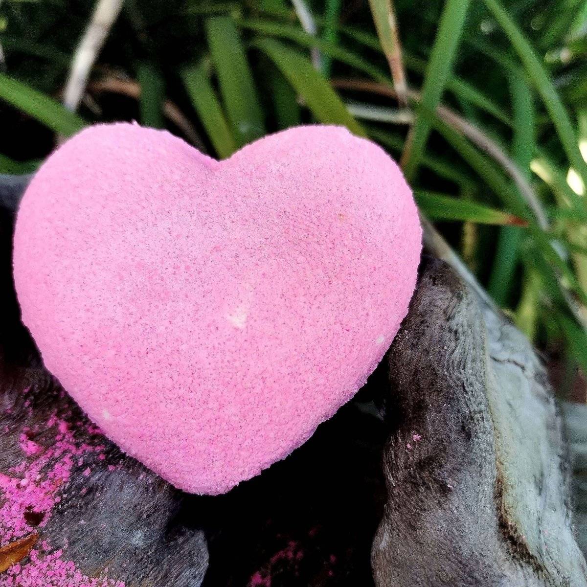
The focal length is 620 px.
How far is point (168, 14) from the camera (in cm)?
17.1
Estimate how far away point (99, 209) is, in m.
0.105
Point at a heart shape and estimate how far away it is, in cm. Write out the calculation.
Location: (213, 288)
Endpoints: (22, 311), (416, 264)
Span in pixels = √((416 - 22)² + (311 - 264)²) = 397 px
Actual span ≈ 6.6 cm
Depth = focal length × actual span / span in pixels = 620 × 6.6 / 397 = 10.3 cm
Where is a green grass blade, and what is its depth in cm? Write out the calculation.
Location: (522, 161)
Endpoints: (501, 304), (522, 77)
Span in pixels = √((522 - 501)² + (304 - 77)²) = 228 px
Actual span ≈ 6.7 cm
Depth = focal length × actual span / span in pixels = 620 × 6.7 / 228 = 18.2 cm
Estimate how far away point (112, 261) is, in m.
0.102
